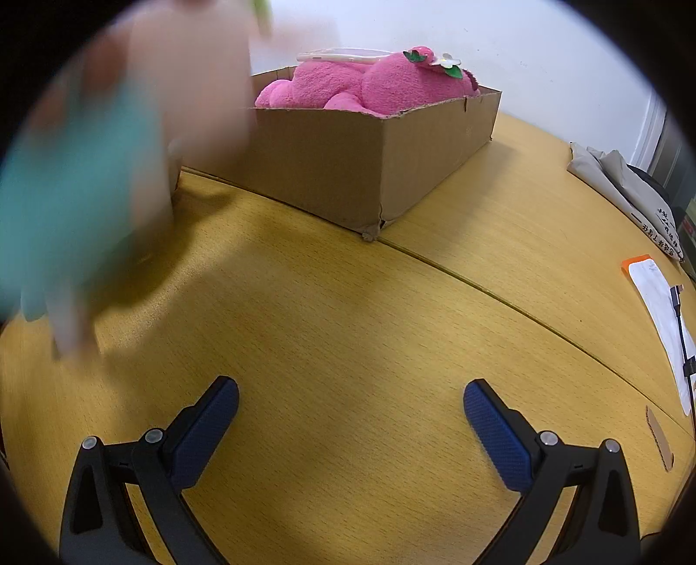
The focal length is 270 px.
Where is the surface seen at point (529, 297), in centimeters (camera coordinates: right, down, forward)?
(11.3, -0.1, 14.2)

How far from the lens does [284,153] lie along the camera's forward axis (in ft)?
0.52

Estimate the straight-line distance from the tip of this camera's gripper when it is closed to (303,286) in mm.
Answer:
54

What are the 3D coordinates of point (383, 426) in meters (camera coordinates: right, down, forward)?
(0.014, 0.053, 0.103)

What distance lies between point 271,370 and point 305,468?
0.157 feet

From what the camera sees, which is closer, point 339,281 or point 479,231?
point 339,281

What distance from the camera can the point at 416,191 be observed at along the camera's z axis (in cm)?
18.1

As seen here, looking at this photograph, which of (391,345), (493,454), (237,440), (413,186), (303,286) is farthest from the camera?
(413,186)

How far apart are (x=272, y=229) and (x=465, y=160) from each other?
226mm

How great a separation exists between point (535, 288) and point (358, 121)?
148 millimetres

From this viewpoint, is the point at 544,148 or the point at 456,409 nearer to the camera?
the point at 456,409

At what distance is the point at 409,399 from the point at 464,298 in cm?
6.7

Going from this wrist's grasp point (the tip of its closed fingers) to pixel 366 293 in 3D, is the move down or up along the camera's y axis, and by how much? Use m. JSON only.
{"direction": "up", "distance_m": 0.039}

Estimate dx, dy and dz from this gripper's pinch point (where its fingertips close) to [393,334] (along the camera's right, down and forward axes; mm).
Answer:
(20, -19, 1)

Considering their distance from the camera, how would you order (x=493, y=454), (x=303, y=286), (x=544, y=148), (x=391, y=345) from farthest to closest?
(x=544, y=148) → (x=303, y=286) → (x=391, y=345) → (x=493, y=454)

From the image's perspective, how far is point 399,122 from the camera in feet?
0.38

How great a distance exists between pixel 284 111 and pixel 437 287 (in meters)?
0.14

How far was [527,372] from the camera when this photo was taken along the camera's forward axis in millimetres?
114

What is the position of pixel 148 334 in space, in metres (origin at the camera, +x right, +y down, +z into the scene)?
(-0.121, 0.022, 0.128)

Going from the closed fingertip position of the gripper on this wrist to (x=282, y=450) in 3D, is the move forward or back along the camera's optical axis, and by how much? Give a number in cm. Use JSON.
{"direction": "back", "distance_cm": 3.3}

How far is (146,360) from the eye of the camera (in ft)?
0.39

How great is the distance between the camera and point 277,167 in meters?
0.17

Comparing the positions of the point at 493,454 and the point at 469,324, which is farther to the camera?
the point at 469,324

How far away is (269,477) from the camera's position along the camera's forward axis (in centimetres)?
8.9

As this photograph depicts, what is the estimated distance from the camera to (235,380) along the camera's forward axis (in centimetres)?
11.5

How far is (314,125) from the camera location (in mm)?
129

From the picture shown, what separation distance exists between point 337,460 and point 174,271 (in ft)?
0.52
